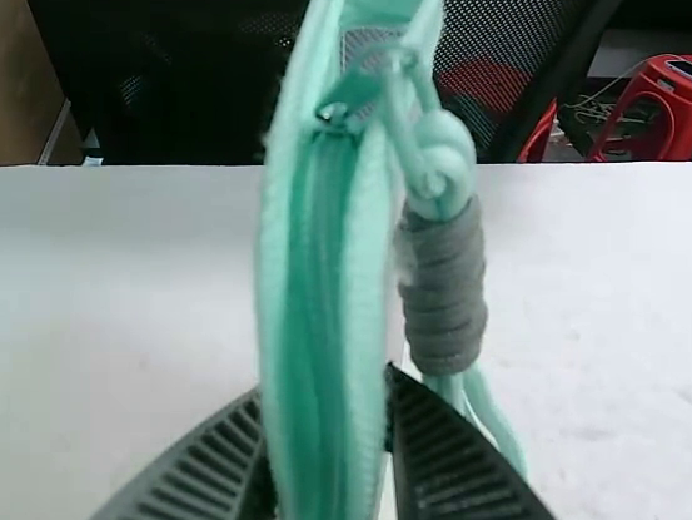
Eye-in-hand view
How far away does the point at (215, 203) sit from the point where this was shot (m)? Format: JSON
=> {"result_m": 0.411}
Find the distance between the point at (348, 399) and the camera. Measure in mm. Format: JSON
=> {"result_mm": 100}
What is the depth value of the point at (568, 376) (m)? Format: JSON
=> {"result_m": 0.319}
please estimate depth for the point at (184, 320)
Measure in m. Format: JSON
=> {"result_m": 0.328}
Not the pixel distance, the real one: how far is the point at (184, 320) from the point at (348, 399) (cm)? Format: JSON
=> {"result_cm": 24.8}
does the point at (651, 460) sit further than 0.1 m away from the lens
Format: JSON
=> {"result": true}
